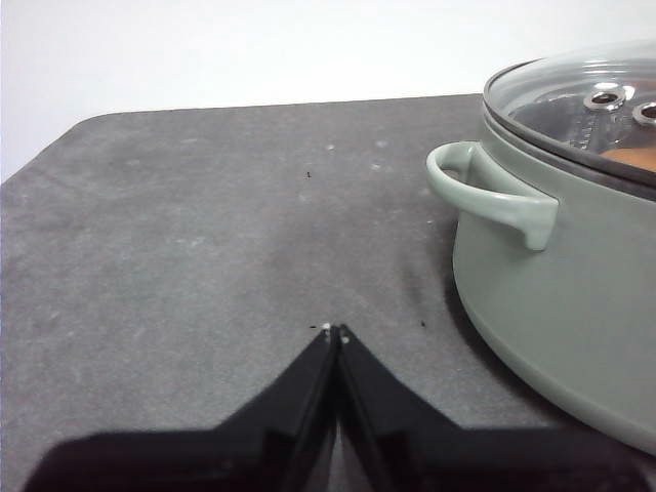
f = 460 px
<question>Camera-to-point at (x=117, y=99) range, in cm?</question>
<answer>72.3</answer>
<question>Camera-to-point at (x=388, y=329) range, in cm?</question>
<answer>30.5</answer>
<question>Camera-to-point at (x=540, y=387) range, in cm?</question>
<answer>22.9</answer>
<question>Camera-to-point at (x=386, y=242) range, in cm?</question>
<answer>39.3</answer>
